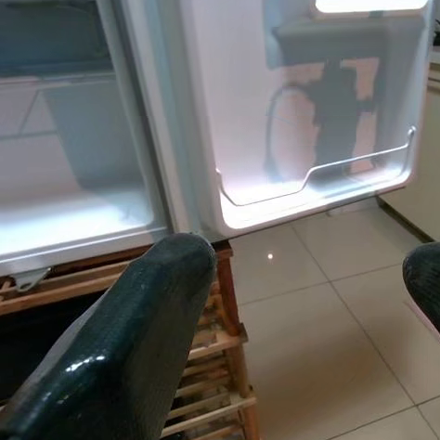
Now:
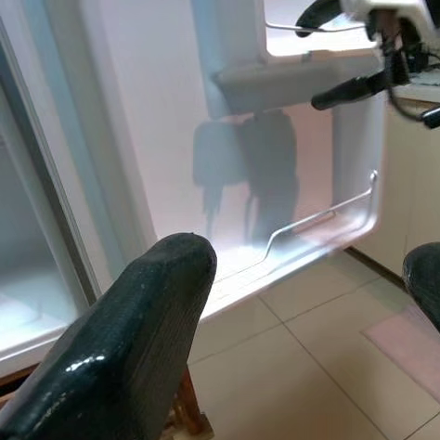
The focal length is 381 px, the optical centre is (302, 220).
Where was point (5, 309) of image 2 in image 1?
[104, 210]
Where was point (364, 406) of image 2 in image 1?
[394, 365]
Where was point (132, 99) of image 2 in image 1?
[206, 45]
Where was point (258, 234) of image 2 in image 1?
[300, 172]
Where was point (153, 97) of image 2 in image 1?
[223, 44]
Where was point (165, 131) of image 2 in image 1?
[230, 73]
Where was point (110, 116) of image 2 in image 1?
[189, 56]
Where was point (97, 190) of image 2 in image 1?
[174, 114]
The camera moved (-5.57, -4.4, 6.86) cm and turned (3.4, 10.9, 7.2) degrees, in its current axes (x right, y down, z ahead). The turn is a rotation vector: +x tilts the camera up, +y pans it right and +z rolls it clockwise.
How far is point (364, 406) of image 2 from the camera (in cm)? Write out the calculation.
In image 1: (394, 365)
Lens distortion: small
With the camera's turn undone = (394, 365) rotated by (-3.4, -10.9, -7.2) degrees = (340, 378)
Shift in y = 378 − 406 = -28 px
Pixels from centre = 378 − 220 = 158 px
Depth = (focal length × move down − pixels from centre × move ahead) / shift = (381 × (-4.4) − 158 × 6.86) / (-28) = (-1676.4 − 1083.88) / (-28) = -2760.28 / (-28) = 98.6 cm
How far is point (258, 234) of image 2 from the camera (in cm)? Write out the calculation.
In image 1: (300, 172)
Lens distortion: small
With the camera's turn undone = (300, 172) rotated by (-3.4, -10.9, -7.2) degrees = (222, 199)
Shift in x = 222 − 258 = -36 px
Pixels from centre = 222 − 302 = -80 px
Depth = (focal length × move right − pixels from centre × move ahead) / shift = (381 × (-5.57) − (-80) × 6.86) / (-36) = (-2122.17 − (-548.8)) / (-36) = -1573.37 / (-36) = 43.7 cm
